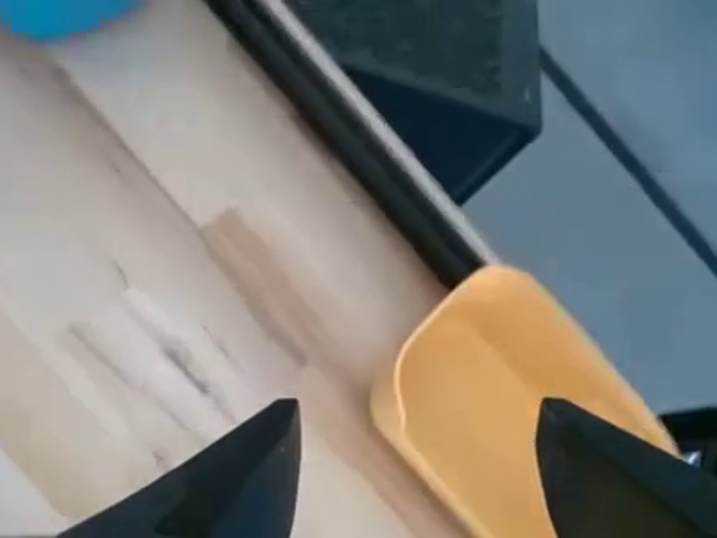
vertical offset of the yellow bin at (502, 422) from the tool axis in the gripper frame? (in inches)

Down: 4.3 inches.

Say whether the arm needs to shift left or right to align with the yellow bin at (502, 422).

Right.

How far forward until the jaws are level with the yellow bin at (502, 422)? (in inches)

7.4 inches.

